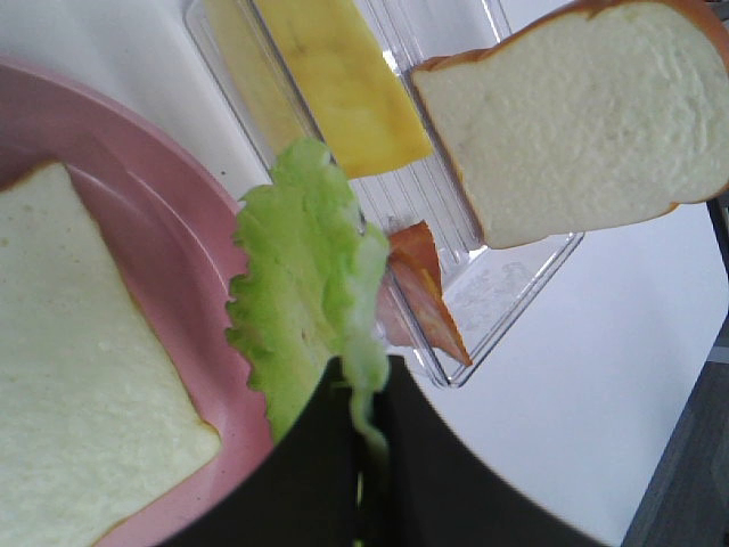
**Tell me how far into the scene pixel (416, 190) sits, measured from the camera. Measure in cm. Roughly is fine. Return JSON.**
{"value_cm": 29}

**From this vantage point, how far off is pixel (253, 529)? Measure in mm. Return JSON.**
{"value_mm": 62}

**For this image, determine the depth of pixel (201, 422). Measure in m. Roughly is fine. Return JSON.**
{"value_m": 0.19}

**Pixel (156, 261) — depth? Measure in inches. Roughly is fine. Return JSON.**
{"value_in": 8}

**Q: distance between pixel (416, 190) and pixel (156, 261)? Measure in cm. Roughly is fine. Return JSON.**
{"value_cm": 14}

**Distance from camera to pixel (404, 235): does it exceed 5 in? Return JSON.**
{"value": true}

